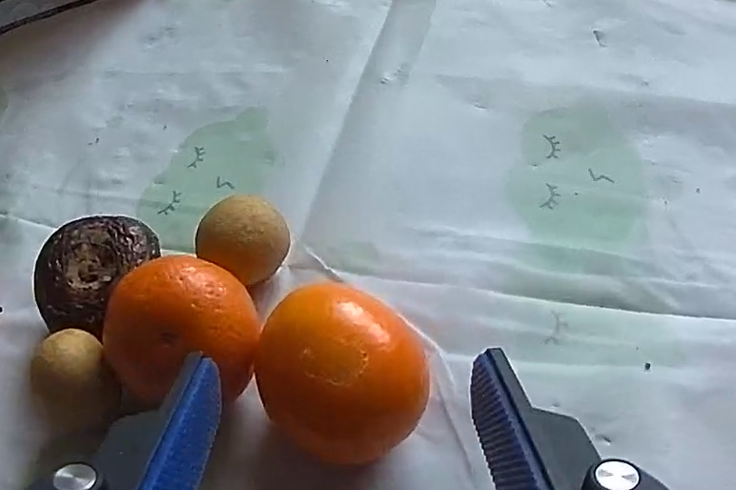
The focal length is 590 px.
A person stands opposite the camera, facing it. Is 'reach right from the small orange at (342, 374)' the right advice for getting the dark fruit at (77, 270)? -> yes
If this image were split down the middle into two tiles, which tile would lack the dark fruit at (77, 270), left or right? -> right
